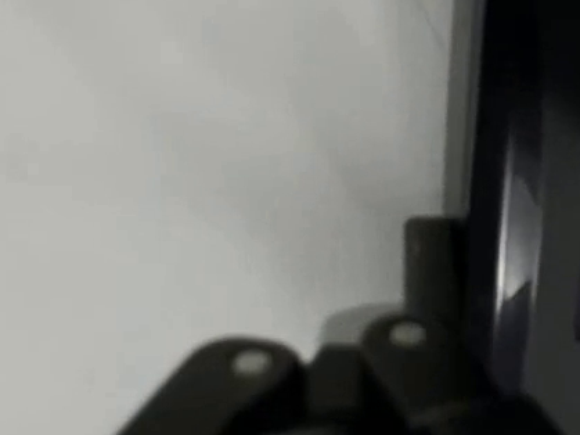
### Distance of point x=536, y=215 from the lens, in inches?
Somewhere near 5.9 inches.

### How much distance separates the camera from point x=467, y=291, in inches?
Roughly 6.1 inches.

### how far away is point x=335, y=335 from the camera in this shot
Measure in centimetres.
It's about 19.5 centimetres away.

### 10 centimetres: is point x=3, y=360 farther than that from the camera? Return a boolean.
True

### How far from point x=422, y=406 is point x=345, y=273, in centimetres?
Estimated: 8.6 centimetres.

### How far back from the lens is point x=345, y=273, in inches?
Roughly 7.5 inches.

